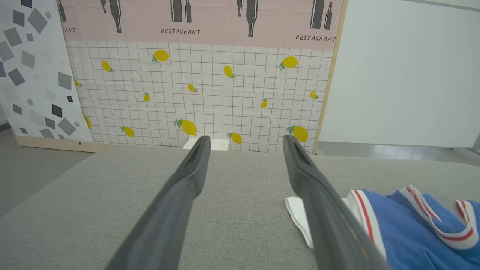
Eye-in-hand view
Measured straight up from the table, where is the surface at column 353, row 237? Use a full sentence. Measured up from the table, the surface at column 353, row 237 is at 176 millimetres.
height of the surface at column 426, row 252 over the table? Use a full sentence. Measured up from the table, the surface at column 426, row 252 is at 31 millimetres.
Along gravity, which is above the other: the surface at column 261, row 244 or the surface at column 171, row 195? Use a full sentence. The one that's higher is the surface at column 171, row 195.
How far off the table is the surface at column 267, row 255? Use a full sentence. Relative to the table, the height of the surface at column 267, row 255 is 0 millimetres.
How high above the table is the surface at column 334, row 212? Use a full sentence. Measured up from the table, the surface at column 334, row 212 is at 176 millimetres.
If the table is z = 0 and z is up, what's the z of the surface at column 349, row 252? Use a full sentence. The surface at column 349, row 252 is 174 millimetres above the table.
